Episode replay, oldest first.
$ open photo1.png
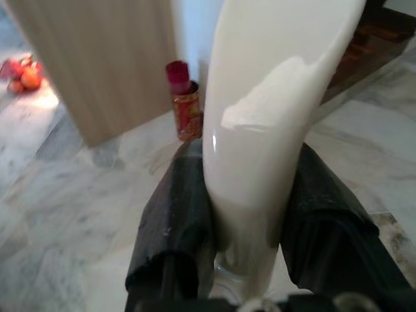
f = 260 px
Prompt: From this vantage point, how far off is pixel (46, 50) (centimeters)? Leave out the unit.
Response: 79.2

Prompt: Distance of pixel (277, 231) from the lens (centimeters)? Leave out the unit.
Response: 6.7

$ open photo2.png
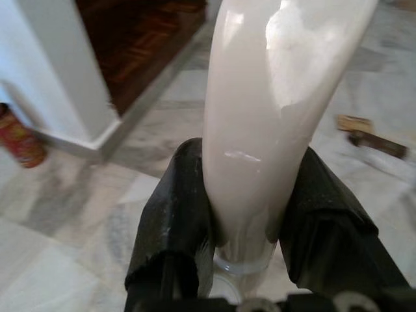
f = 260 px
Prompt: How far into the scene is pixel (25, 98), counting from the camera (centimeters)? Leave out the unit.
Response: 86.5

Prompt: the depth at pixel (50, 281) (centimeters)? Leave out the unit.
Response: 77.6

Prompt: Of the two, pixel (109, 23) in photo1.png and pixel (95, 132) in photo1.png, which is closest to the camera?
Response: pixel (109, 23) in photo1.png

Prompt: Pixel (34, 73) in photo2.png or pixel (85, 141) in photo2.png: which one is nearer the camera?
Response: pixel (34, 73) in photo2.png

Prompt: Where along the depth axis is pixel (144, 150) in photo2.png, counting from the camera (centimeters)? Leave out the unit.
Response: 102.3

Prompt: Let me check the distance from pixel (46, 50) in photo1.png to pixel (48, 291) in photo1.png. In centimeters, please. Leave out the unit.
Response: 71.8

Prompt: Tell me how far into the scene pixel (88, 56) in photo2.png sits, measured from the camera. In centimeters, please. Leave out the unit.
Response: 81.4

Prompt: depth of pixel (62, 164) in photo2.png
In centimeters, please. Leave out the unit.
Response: 98.8

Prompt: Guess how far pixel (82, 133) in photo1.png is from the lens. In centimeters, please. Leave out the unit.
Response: 98.1

